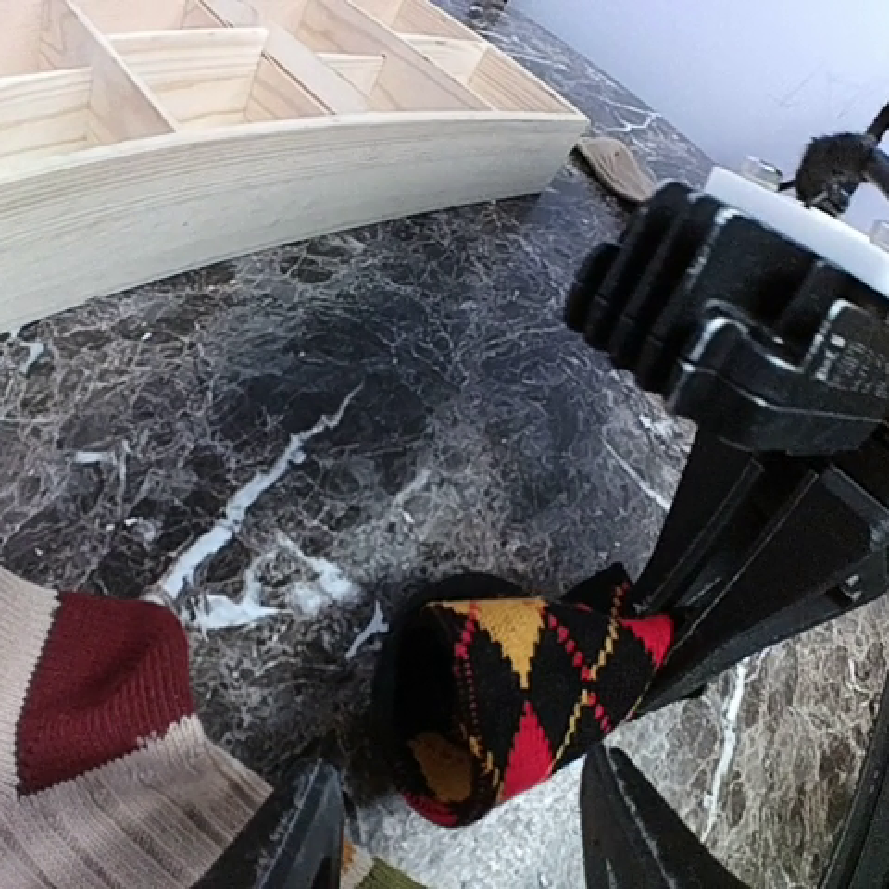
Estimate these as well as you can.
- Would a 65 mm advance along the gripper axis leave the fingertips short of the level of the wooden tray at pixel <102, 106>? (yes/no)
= Yes
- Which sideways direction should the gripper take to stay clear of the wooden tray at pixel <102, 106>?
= right
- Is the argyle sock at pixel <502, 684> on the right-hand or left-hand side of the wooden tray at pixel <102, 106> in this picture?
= right
